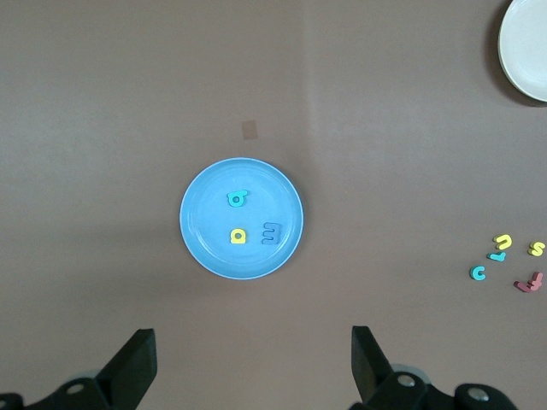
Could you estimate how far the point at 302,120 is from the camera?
21.19 inches

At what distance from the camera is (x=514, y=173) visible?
1.832 feet

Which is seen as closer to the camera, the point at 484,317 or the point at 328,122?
the point at 328,122

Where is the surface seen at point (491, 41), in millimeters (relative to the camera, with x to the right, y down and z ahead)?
(347, -270, 530)

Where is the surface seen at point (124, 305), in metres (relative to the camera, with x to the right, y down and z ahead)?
(-0.261, 0.166, 0.566)

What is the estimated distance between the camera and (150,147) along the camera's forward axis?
53.7 centimetres

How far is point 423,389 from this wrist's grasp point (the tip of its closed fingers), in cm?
8.5

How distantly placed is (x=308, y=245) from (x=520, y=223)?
1.216 ft

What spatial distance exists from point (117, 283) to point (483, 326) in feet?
2.127

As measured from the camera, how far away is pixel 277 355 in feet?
1.917

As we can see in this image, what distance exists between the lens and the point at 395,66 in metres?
0.532

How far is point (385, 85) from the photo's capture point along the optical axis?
53.5cm

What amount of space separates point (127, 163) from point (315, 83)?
33.2 centimetres

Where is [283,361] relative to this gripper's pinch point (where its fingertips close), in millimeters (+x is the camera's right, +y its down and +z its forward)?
(23, 210, 422)

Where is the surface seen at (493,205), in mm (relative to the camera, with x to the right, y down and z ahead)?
(373, -6, 564)

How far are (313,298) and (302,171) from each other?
22.0cm

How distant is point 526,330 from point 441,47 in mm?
517

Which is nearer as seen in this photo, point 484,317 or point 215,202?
point 215,202

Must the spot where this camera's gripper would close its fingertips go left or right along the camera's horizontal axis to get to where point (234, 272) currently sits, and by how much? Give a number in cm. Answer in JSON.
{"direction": "left", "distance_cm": 5.9}

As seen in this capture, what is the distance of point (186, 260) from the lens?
1.837ft

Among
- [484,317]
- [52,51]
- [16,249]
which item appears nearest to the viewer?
[52,51]

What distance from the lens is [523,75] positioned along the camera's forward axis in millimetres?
528

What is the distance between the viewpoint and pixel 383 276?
57.3 centimetres

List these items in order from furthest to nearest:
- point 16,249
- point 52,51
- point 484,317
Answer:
point 484,317
point 16,249
point 52,51

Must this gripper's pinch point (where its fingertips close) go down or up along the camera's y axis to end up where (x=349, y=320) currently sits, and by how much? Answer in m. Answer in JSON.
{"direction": "down", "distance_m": 0.135}

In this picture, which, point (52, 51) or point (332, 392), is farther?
point (332, 392)

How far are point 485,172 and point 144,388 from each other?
0.603m
